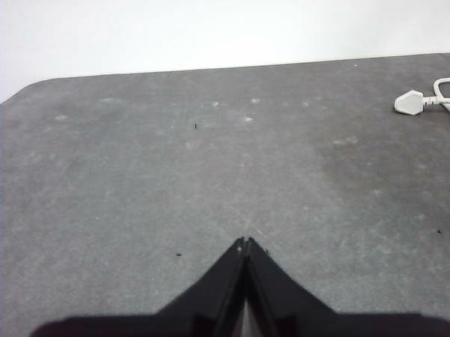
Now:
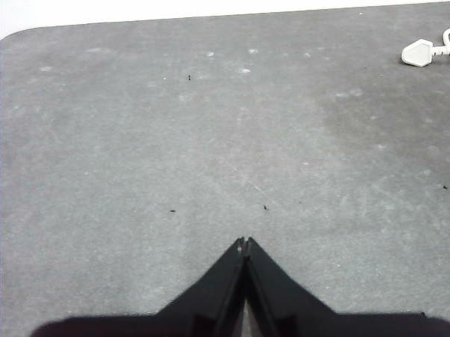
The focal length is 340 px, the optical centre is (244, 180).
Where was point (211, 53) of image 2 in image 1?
[217, 103]
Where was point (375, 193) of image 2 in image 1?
[372, 237]
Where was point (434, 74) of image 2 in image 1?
[426, 122]
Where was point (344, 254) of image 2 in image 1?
[344, 298]
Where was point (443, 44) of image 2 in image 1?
[434, 94]
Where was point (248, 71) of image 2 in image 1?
[251, 120]
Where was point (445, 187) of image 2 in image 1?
[439, 232]
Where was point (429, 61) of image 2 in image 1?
[421, 110]
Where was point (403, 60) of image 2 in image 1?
[396, 109]
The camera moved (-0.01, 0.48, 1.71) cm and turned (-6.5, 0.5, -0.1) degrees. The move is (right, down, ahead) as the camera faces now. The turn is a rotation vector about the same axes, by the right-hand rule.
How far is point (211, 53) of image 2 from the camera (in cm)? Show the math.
Match in image 1: (217, 103)
Lens distortion: small
With the camera's turn undone = (217, 103) rotated by (6.5, -0.5, 0.1) degrees = (213, 61)
Disparity in y = 61 - 53 = 8 px, too small to triangulate
Estimated depth ≈ 51.3 cm
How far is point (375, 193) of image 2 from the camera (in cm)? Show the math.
Match in image 1: (372, 237)
Lens distortion: small
With the camera's turn undone = (372, 237) rotated by (6.5, -0.5, 0.1) degrees = (367, 198)
Disparity in x = 367 - 375 = -8 px, too small to triangulate
Estimated depth ≈ 27.3 cm
